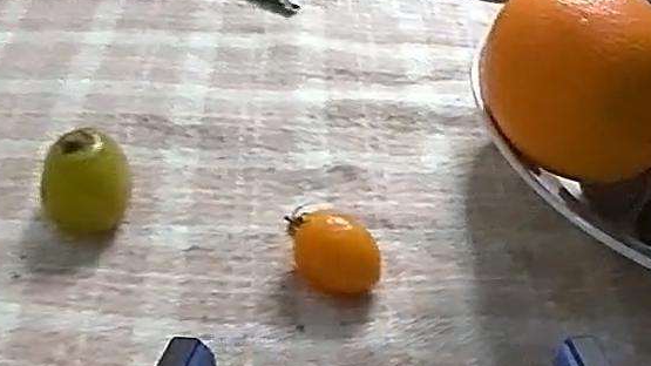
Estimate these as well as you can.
If the small orange tomato-like fruit at pixel (336, 256) were picked up and set down at the small green fruit at pixel (88, 171), which way would it have moved across the image: left or right? Format: JSON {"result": "left"}
Would the small orange tomato-like fruit at pixel (336, 256) turn out too wide for fingers spreading to 4 cm? Format: JSON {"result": false}
vertically in the picture, does the small orange tomato-like fruit at pixel (336, 256) go down or up to reach the small green fruit at pixel (88, 171)? Format: JSON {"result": "up"}
